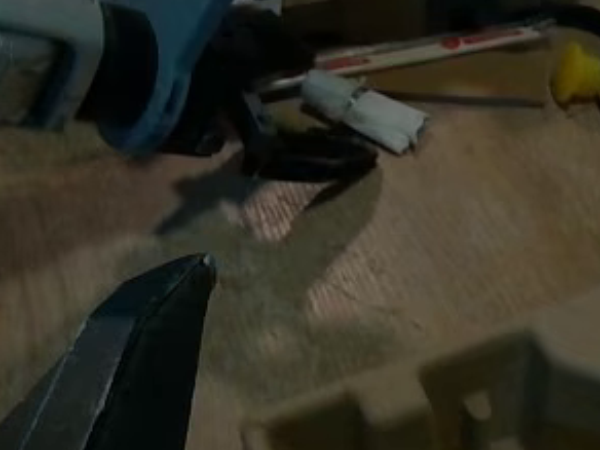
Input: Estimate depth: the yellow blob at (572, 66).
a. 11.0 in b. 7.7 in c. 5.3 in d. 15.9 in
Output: d.
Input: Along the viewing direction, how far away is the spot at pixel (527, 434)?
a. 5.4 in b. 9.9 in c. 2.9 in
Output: b.
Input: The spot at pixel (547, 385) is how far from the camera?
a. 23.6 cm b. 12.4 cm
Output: a.
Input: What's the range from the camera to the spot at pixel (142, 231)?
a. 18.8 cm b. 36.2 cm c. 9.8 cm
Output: b.
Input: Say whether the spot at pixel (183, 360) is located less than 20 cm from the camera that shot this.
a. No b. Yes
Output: b.
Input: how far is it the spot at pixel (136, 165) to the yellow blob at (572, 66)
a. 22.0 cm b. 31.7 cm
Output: a.
